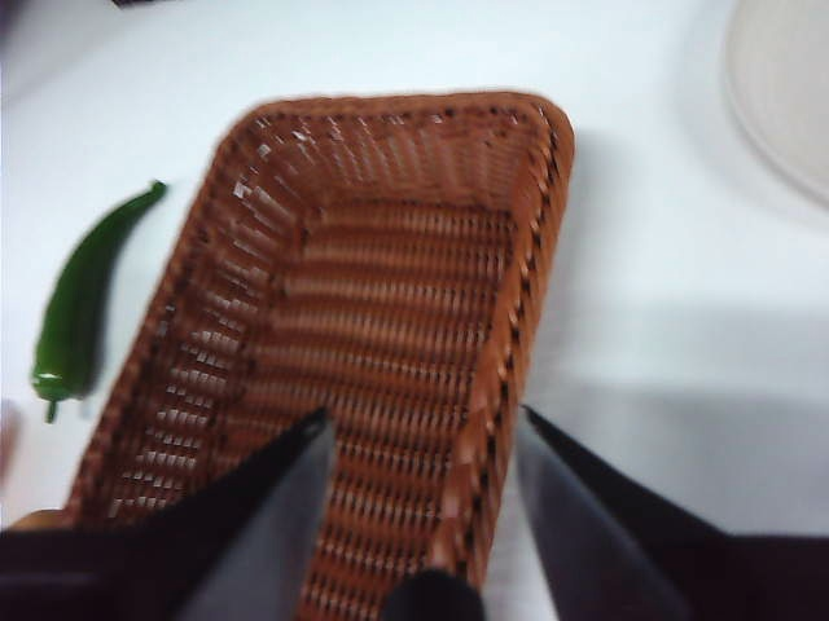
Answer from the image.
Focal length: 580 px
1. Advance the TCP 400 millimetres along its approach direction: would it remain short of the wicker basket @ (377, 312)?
No
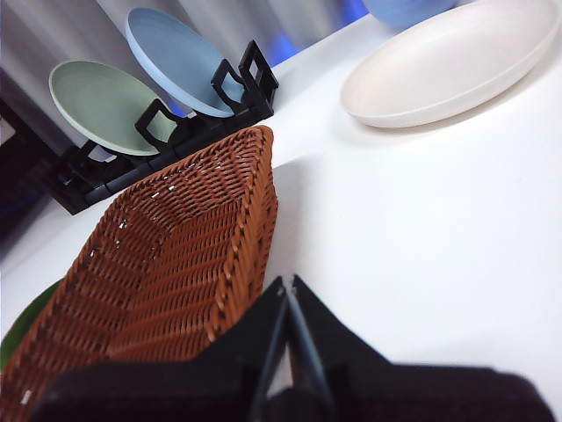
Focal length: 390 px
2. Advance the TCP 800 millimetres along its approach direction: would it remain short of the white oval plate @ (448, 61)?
No
